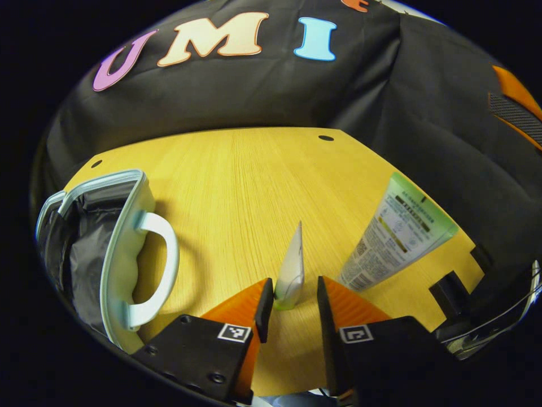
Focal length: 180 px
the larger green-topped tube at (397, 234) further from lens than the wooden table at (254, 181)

no

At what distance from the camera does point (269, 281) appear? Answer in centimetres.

13.4 centimetres from the camera.

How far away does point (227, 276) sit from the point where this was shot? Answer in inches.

Its depth is about 7.3 inches.

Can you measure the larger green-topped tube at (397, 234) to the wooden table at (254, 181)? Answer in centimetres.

Roughly 26.5 centimetres in a straight line.

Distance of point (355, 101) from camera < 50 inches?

yes

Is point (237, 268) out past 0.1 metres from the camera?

yes

